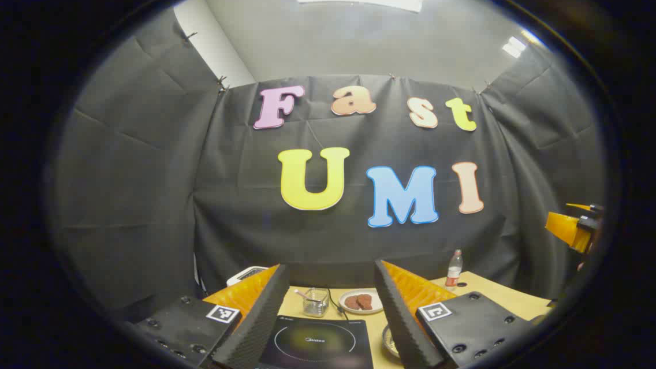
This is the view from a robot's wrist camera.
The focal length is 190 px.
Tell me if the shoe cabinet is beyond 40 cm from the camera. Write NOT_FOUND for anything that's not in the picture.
NOT_FOUND
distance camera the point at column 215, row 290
roughly 81.0 cm
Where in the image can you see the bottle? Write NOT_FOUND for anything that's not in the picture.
column 454, row 268
